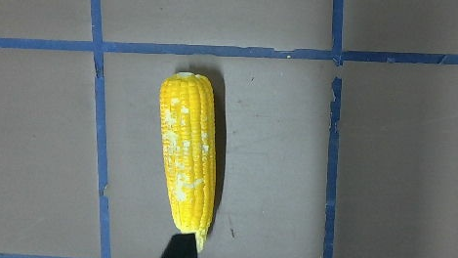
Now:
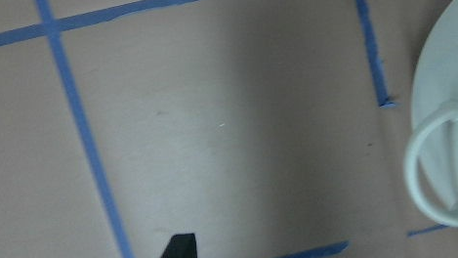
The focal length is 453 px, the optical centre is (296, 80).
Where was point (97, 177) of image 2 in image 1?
out of view
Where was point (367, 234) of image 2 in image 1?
out of view
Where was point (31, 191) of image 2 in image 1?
out of view
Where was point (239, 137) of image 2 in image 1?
out of view
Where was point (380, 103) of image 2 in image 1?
out of view
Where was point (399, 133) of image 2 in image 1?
out of view
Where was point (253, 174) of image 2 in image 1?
out of view
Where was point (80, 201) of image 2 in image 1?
out of view
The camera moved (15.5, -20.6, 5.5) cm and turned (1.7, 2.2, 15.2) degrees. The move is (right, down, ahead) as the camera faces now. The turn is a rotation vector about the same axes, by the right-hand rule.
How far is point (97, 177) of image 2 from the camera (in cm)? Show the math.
Same point in image 1: out of view, so can't triangulate
Estimated depth ≈ 37.4 cm
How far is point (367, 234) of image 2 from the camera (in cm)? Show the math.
Same point in image 1: out of view, so can't triangulate
Estimated depth ≈ 39.3 cm
